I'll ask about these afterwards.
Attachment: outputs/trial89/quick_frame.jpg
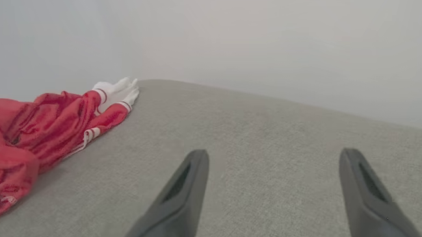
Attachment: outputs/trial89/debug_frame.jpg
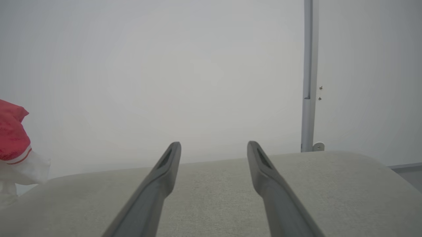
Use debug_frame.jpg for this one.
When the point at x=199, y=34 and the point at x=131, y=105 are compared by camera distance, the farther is the point at x=131, y=105.
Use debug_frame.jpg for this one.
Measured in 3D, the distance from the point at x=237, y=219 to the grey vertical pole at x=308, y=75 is 52 centimeters.
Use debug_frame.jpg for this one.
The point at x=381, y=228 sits 23 centimeters from the camera.
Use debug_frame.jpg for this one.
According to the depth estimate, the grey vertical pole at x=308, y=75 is 56 centimeters from the camera.
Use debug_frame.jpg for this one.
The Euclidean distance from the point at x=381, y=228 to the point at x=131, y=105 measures 69 centimeters.
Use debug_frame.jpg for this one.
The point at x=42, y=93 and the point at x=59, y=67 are 14 centimeters apart.
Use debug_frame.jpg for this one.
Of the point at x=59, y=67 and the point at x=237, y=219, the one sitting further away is the point at x=59, y=67.
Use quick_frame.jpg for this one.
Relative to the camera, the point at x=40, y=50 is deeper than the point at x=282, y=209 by 63 centimeters.
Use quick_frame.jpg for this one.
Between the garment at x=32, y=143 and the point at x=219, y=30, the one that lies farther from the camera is the point at x=219, y=30.
